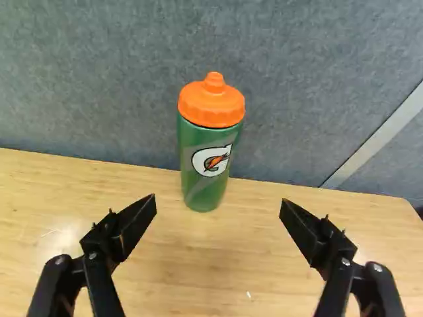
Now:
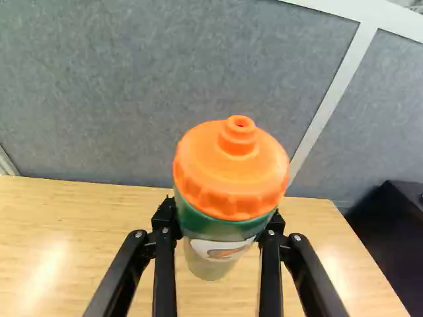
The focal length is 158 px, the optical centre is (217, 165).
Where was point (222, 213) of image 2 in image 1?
moved
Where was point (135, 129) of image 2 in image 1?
[108, 68]
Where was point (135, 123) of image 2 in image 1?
[107, 55]
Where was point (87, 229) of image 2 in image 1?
[45, 228]
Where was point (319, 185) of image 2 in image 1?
[397, 179]
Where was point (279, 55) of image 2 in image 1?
out of view
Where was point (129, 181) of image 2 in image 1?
[117, 157]
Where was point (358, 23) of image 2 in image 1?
out of view
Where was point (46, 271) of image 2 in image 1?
out of view
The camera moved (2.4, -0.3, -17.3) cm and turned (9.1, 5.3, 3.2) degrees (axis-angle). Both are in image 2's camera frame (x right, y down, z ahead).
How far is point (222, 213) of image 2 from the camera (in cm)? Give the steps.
Match in image 1: it moved, so can't triangulate
Depth by eye ≈ 7.5 cm
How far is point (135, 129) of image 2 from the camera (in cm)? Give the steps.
Match in image 1: (108, 68)
Lens distortion: small
Without the rotation = (108, 68) rotated by (-9.1, -5.3, -3.2) degrees = (90, 101)
Shift in x = 90 - 135 = -45 px
Pixels from centre = 90 - 217 = -127 px
Depth = (focal length × move right - pixels from centre × move ahead) / shift = (158 × 2.4 - (-127) × (-17.3)) / (-45) = (379.2 - 2197.1) / (-45) = -1817.9 / (-45) = 40.4 cm
